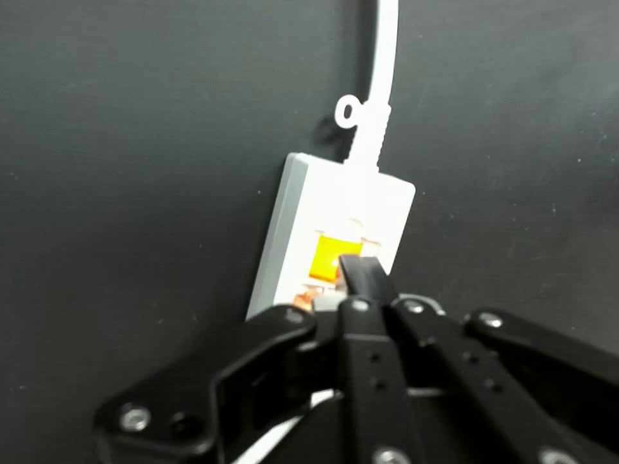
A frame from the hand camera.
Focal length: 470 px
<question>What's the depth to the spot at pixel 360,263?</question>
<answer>16.1cm</answer>
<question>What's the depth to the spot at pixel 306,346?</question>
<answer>11.9cm</answer>
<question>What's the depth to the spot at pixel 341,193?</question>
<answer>19.6cm</answer>
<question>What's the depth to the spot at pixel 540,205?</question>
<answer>27.4cm</answer>
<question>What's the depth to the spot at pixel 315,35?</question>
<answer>21.4cm</answer>
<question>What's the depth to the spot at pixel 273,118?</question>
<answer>21.7cm</answer>
